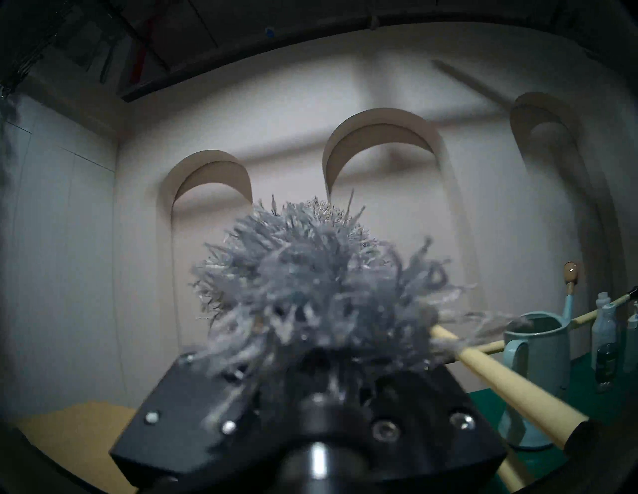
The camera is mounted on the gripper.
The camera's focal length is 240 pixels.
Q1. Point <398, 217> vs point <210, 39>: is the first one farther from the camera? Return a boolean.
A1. false

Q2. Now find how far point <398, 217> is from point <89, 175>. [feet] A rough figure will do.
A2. 7

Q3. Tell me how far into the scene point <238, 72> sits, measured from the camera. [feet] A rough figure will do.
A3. 6

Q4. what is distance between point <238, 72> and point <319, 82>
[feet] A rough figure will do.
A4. 2

